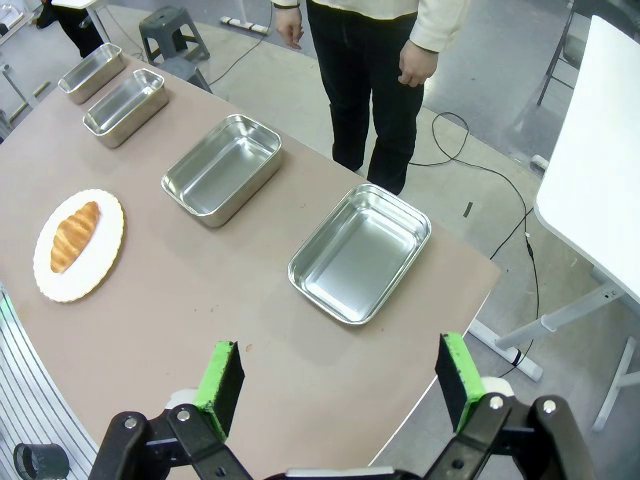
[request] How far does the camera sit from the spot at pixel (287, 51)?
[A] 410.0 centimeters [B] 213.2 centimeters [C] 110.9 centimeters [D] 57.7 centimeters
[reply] [B] 213.2 centimeters
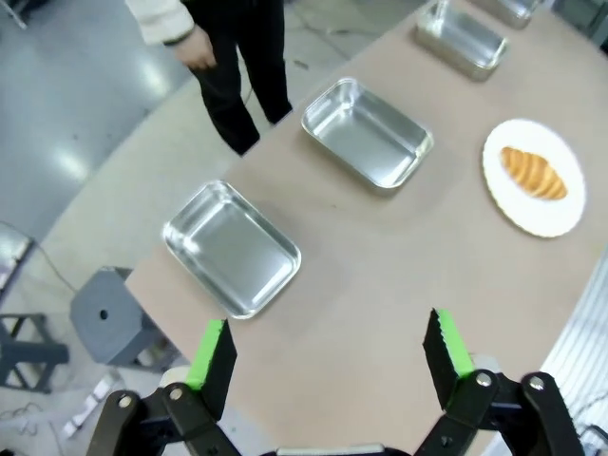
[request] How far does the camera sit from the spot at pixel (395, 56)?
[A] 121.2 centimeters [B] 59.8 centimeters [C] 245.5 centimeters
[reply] [B] 59.8 centimeters
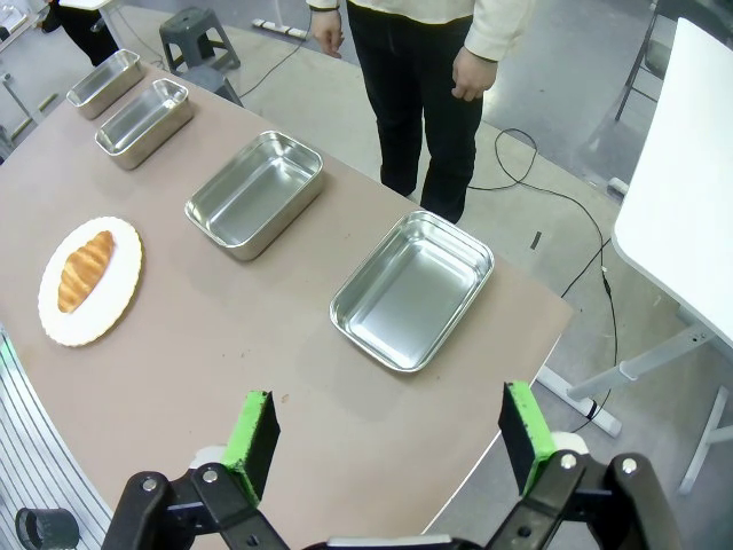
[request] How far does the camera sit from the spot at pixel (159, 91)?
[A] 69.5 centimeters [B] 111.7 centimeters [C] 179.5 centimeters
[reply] [A] 69.5 centimeters
